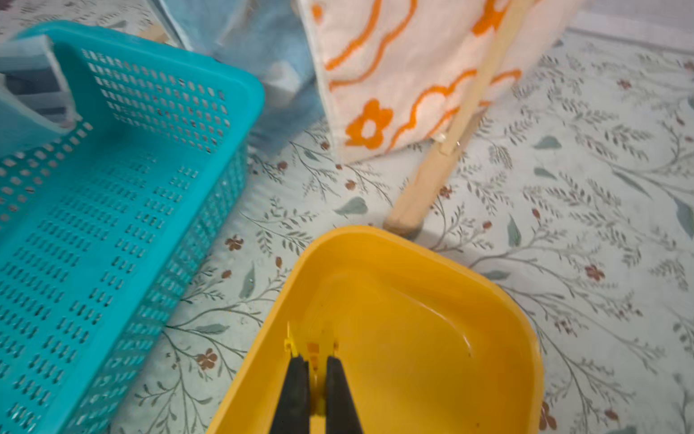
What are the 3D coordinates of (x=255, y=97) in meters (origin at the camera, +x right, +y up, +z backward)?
(-0.073, 0.087, -0.227)

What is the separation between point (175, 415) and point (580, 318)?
13.17 inches

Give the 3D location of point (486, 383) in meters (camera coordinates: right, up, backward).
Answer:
(0.100, -0.113, -0.236)

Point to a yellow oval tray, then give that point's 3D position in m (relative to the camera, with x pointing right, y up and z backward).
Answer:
(401, 245), at (0.037, -0.019, -0.223)

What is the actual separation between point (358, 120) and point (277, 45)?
120 mm

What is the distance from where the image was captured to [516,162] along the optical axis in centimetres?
34.0

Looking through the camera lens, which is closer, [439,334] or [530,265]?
[439,334]

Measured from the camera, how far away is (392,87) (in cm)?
24.1

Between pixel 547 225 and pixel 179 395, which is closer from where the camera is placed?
pixel 179 395

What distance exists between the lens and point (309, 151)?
0.334 m

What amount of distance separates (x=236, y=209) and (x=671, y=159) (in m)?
0.455

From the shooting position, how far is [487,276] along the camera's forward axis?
28.6 cm

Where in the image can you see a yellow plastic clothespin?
(310, 354)

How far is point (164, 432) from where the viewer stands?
0.219 meters

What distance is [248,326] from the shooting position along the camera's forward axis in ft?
0.833

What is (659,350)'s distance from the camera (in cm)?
26.8

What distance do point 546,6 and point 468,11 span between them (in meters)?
0.068

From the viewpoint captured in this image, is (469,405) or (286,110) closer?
(469,405)

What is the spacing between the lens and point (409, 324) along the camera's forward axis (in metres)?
0.260
